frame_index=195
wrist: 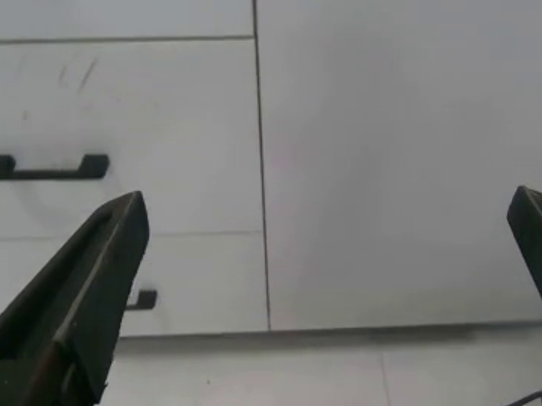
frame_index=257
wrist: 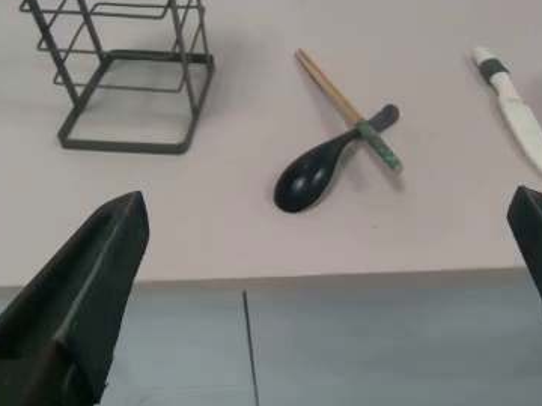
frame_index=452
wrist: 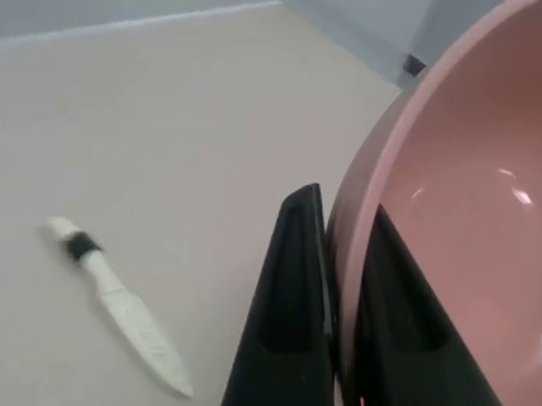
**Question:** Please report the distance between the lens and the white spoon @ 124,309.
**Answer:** Estimated at 0.388 metres.

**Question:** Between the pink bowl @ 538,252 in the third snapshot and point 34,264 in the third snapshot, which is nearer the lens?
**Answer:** It looks like the pink bowl @ 538,252 in the third snapshot is nearer.

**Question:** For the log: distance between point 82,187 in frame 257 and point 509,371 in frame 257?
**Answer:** Best guess: 0.486 metres.

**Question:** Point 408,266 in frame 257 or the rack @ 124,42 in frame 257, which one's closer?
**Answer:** Point 408,266 in frame 257 is closer to the camera.

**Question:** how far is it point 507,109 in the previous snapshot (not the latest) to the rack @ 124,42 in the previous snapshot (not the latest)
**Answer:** Straight line: 0.409 metres.

